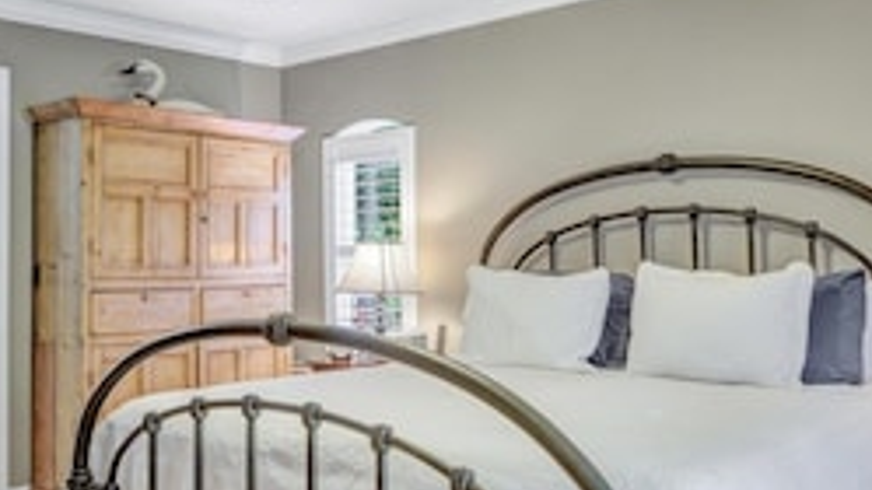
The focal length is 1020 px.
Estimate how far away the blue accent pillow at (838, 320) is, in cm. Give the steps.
Edges: (840, 271), (833, 385)
True size ~ 38.1 cm
Size in pixels = sqrt((840 - 833)**2 + (385 - 271)**2) = 114 px
Distance from the camera = focal length * true size / size in pixels = 1020 * 38.1 / 114 = 340.9 cm
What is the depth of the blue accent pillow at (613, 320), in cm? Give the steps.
Edges: (627, 273), (606, 368)
True size ~ 38.2 cm
Size in pixels = sqrt((627 - 606)**2 + (368 - 273)**2) = 97 px
Distance from the camera = focal length * true size / size in pixels = 1020 * 38.2 / 97 = 401.7 cm
